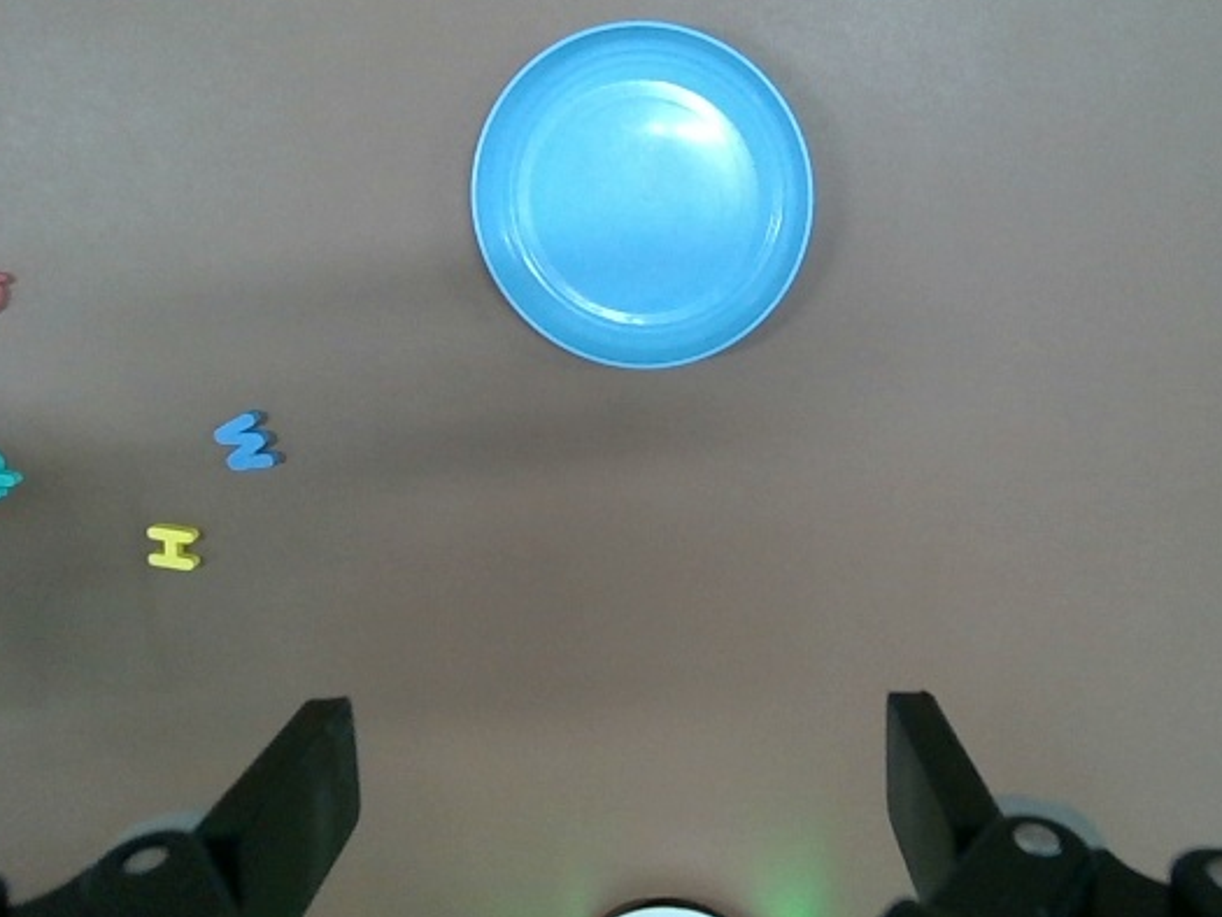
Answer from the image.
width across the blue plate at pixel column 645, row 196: 198 millimeters
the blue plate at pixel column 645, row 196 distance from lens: 536 millimeters
